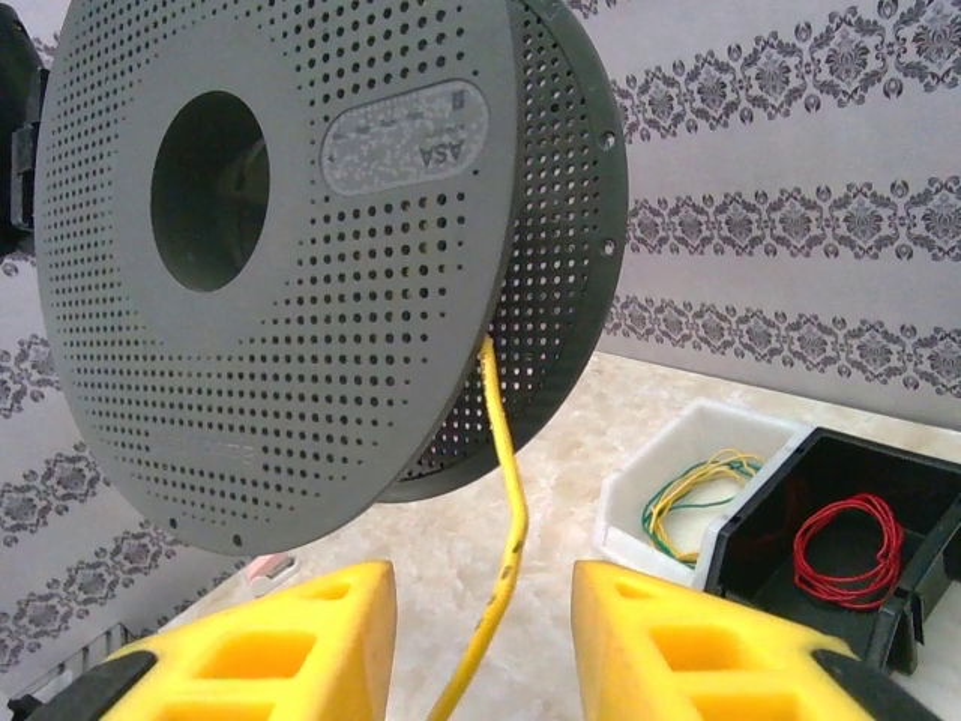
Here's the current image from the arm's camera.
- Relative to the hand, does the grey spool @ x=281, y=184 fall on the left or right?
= left
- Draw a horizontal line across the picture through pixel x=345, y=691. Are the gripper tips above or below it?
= above
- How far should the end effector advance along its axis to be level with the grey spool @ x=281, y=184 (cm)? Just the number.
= 8.5
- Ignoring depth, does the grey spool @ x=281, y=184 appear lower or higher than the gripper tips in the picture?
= higher
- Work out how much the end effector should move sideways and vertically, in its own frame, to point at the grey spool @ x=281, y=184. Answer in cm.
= left 5.1, up 4.9
